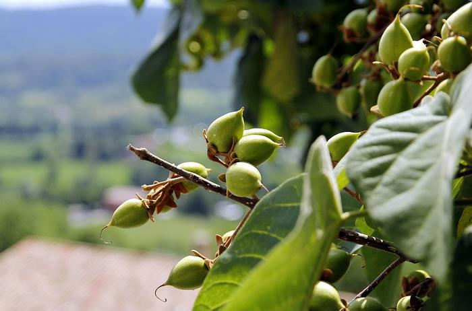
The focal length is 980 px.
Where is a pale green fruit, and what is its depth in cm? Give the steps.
Pixel: (394, 42)
Endpoints: (386, 63), (399, 17)
Size in the image = sqrt((399 - 386)**2 + (63 - 17)**2) = 48 px
Physical size ~ 3.5 cm
Distance from the camera = focal length * physical size / size in the image = 980 * 3.5 / 48 = 71.5 cm
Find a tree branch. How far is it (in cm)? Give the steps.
Pixel: (253, 201)
Endpoints: (127, 147), (415, 262)
Size in the image = sqrt((415 - 127)**2 + (262 - 147)**2) = 310 px
Physical size ~ 21.3 cm
Distance from the camera = focal length * physical size / size in the image = 980 * 21.3 / 310 = 67.3 cm
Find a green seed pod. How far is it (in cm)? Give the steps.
Pixel: (187, 274)
Endpoints: (156, 290), (205, 264)
Size in the image = sqrt((205 - 156)**2 + (290 - 264)**2) = 55 px
Physical size ~ 4.0 cm
Distance from the camera = focal length * physical size / size in the image = 980 * 4.0 / 55 = 71.3 cm
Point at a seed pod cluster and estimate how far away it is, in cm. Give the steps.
Pixel: (240, 152)
Endpoints: (228, 113), (253, 194)
Size in the image = sqrt((253 - 228)**2 + (194 - 113)**2) = 85 px
Physical size ~ 6.1 cm
Distance from the camera = focal length * physical size / size in the image = 980 * 6.1 / 85 = 70.3 cm
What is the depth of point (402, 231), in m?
0.517
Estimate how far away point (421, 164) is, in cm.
54.0
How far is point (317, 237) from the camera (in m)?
0.547
